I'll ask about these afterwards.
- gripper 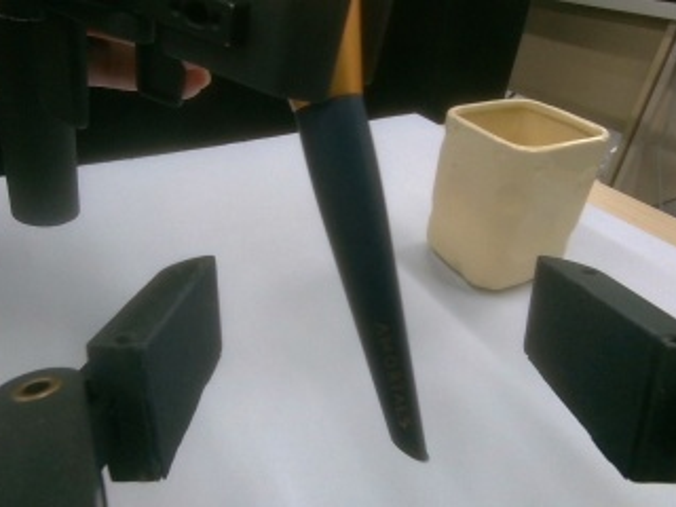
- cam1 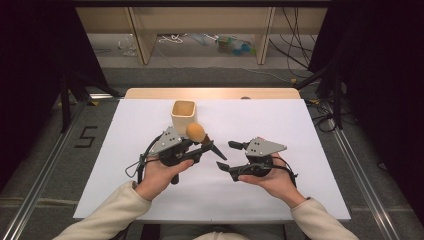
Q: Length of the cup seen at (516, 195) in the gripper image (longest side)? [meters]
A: 0.14
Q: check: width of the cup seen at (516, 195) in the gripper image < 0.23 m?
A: yes
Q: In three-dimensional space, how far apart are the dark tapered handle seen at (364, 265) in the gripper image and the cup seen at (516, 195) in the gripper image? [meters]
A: 0.20
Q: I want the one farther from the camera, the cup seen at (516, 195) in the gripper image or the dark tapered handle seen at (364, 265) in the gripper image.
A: cup
